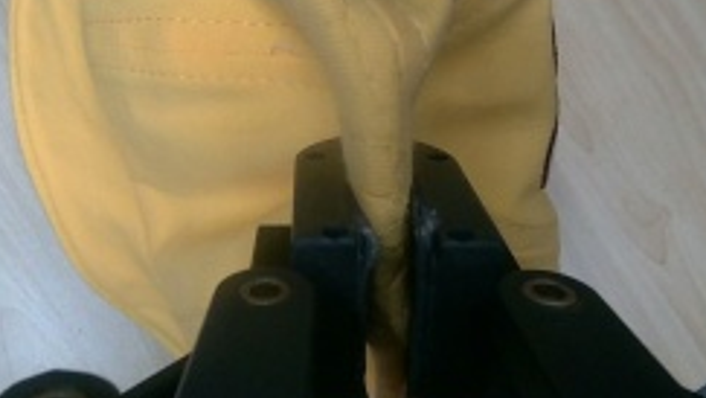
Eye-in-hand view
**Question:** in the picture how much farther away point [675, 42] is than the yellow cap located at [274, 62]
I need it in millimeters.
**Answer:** 229 millimeters

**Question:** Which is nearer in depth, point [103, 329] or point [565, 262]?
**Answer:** point [103, 329]

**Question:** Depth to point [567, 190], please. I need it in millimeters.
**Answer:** 328 millimeters

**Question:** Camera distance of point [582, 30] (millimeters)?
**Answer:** 335 millimeters

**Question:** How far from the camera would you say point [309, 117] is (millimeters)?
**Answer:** 119 millimeters

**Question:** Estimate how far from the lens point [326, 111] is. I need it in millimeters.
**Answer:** 119 millimeters

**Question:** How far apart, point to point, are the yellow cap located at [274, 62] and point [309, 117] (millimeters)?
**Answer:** 12 millimeters

